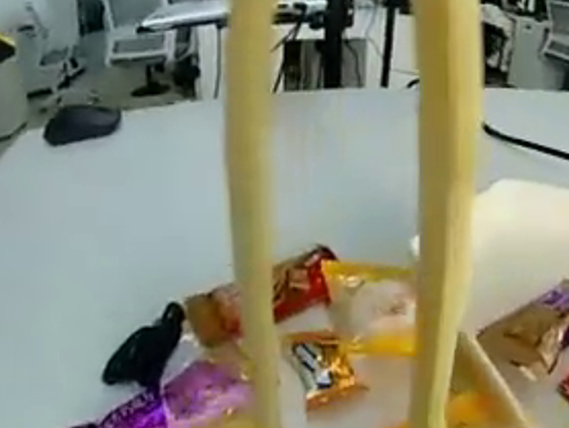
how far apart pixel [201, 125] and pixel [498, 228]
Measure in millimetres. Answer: About 331 mm.
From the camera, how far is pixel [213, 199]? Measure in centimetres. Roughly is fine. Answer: Estimated at 31 cm.
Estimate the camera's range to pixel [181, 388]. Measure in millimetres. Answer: I'd say 150 mm.
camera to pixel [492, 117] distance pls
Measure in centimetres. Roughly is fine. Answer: 48 cm or so.
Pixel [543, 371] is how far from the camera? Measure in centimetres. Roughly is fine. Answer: The depth is 14 cm.
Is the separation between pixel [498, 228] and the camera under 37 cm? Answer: yep
